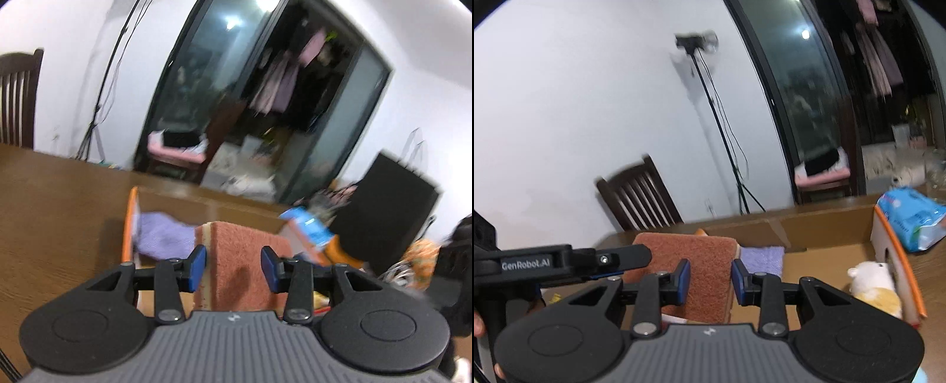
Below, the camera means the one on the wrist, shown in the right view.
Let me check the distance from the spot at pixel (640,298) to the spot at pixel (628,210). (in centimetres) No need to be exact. 92 centimetres.
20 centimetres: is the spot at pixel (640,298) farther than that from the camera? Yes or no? No.
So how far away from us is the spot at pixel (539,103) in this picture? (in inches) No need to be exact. 24 inches.
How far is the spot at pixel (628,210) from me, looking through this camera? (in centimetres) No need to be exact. 93 centimetres.
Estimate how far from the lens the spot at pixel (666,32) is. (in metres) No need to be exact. 1.42 metres.
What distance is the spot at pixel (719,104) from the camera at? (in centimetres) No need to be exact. 161 centimetres.
